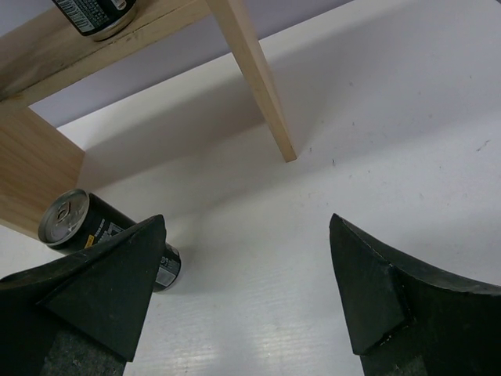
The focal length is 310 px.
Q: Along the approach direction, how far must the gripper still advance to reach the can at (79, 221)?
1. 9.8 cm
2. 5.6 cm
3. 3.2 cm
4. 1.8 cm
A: 2.
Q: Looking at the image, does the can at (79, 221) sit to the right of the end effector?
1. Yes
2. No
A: 2.
